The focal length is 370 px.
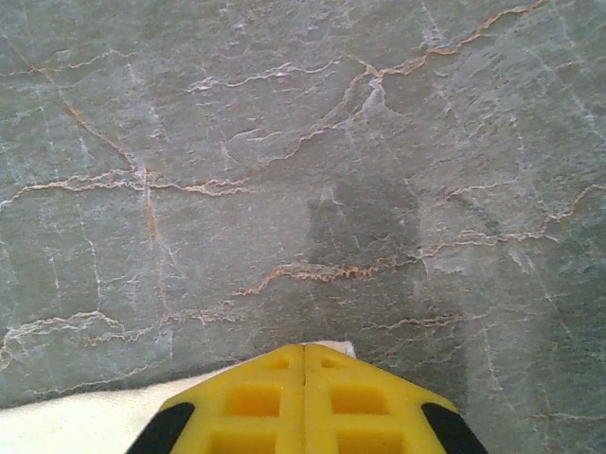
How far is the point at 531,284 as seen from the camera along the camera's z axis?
90mm

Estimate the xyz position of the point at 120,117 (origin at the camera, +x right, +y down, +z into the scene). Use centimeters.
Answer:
(-5.3, -3.0, 10.4)

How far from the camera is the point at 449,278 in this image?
3.63 inches

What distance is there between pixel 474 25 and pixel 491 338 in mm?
78

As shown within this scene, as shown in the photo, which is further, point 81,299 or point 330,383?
point 81,299

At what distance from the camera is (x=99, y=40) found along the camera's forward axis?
0.345 ft

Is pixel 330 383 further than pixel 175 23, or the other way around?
pixel 175 23

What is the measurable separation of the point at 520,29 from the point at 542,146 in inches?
1.15

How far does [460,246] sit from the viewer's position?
0.092 metres

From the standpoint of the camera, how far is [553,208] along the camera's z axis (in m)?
0.089

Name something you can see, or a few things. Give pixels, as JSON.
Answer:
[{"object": "white cloth", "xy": [339, 346]}]

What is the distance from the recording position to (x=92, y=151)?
4.16 inches

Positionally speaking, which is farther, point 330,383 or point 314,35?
point 314,35

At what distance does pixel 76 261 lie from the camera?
0.350 feet

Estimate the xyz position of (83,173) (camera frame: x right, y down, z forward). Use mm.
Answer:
(-64, -15, 106)

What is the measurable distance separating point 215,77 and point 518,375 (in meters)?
0.110

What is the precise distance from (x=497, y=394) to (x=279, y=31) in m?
0.109

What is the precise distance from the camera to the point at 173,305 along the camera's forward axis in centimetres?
10.2
